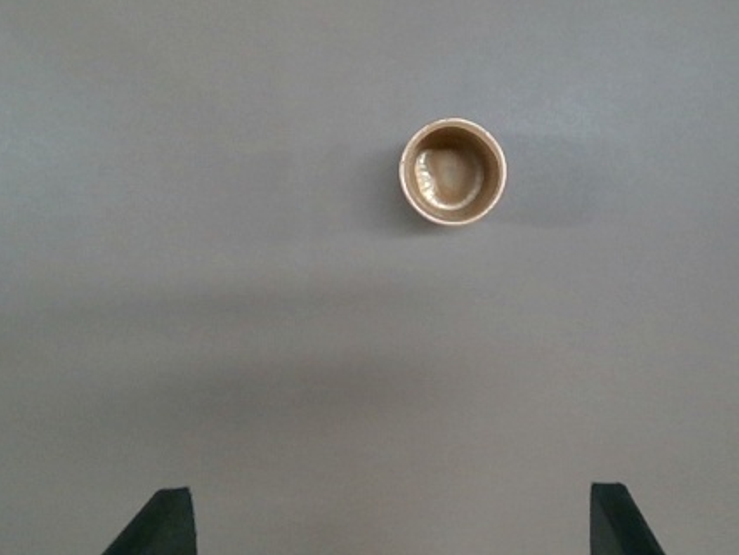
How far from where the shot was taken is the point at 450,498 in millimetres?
675

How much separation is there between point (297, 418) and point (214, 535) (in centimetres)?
15.1

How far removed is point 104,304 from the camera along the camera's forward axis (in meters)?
0.682

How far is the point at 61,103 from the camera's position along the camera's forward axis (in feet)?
2.152

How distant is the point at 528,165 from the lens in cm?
61.7

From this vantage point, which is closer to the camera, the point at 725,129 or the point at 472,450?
the point at 725,129

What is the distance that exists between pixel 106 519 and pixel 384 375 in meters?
0.321

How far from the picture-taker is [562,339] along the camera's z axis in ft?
2.095

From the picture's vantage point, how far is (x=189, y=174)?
2.145 ft

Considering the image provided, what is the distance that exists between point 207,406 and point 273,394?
67 millimetres

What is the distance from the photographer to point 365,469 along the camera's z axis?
2.230 ft

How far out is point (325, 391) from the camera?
0.672 metres

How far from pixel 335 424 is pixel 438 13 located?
0.406 m

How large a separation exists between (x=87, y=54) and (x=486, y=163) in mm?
388

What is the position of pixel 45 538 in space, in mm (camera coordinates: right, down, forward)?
(-327, 265, 726)

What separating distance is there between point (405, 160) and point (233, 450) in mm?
354

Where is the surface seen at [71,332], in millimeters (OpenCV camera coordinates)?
(-289, 53, 689)

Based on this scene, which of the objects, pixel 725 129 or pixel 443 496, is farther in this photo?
pixel 443 496

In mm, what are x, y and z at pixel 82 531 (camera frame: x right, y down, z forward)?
(-289, 258, 721)

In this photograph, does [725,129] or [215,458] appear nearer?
[725,129]

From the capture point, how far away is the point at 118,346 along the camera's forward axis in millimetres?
687
